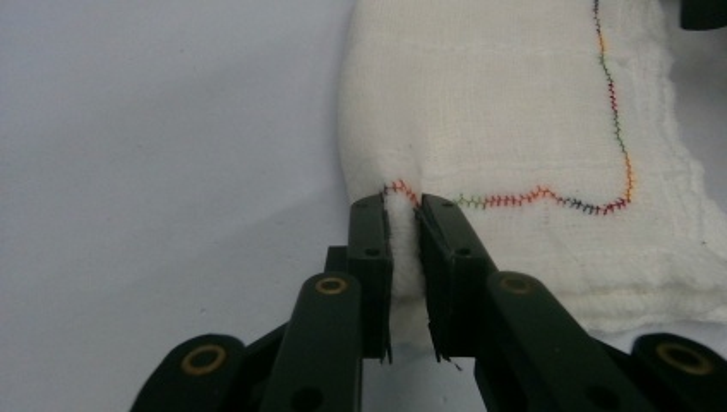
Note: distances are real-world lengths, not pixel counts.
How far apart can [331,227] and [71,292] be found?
0.245ft

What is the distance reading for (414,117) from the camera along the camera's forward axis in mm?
111

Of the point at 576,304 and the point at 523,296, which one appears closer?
the point at 523,296

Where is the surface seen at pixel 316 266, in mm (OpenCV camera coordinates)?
(-15, 19, 115)

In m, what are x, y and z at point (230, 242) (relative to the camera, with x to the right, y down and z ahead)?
(-0.041, 0.011, 0.114)

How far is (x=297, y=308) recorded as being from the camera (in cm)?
6.2

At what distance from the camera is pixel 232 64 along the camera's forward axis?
0.457ft

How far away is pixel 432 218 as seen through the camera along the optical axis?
87 millimetres

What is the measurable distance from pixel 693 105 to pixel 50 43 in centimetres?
26.5

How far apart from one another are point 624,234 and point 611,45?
87mm

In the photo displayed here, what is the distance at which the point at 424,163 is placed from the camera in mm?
106

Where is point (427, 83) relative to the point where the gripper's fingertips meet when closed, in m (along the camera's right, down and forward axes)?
(0.011, -0.047, 0.006)

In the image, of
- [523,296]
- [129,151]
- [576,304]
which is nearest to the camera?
[523,296]

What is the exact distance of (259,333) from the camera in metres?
0.105

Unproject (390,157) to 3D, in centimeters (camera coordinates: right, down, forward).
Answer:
(0.7, -1.3, 9.8)

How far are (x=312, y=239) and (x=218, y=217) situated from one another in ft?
0.099

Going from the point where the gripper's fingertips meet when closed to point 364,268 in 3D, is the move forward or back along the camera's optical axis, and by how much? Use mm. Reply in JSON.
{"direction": "back", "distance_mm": 42}

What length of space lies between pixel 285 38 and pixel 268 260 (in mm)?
90

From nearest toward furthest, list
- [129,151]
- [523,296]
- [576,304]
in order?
[523,296], [576,304], [129,151]

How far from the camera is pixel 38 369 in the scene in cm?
9.4

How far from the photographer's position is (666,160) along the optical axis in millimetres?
129

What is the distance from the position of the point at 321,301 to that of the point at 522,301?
3.4 cm

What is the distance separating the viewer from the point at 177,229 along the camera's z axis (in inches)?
4.44

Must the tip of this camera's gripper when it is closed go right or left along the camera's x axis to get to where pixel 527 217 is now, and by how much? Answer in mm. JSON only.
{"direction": "right", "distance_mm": 36}

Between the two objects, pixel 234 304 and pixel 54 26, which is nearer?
pixel 234 304

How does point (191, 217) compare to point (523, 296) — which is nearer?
point (523, 296)

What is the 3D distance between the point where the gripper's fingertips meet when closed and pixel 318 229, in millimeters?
25
